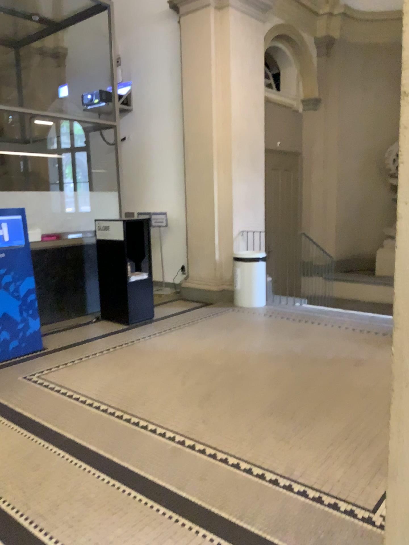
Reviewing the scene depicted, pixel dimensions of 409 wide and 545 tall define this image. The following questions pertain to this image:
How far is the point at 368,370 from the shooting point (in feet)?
12.5

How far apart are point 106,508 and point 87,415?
1029 mm

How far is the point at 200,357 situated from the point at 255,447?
1.58 metres

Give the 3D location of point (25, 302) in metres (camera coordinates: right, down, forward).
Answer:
(-1.73, 0.30, 4.38)

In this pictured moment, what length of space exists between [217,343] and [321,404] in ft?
5.21

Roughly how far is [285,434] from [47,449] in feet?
4.69

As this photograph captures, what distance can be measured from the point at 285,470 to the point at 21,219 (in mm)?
3396

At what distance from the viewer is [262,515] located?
6.82ft

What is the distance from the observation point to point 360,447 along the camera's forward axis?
103 inches

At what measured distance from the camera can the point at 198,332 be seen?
196 inches

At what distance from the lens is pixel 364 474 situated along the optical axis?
2355 mm

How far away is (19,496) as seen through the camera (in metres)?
2.27

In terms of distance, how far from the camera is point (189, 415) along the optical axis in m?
3.09

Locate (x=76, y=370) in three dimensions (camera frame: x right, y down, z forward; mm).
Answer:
(-1111, 860, 3941)

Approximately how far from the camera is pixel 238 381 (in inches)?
143

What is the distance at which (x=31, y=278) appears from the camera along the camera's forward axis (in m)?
4.77

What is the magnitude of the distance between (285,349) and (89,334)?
6.97ft

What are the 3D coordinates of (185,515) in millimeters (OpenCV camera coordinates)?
(-92, 1120, 2092)
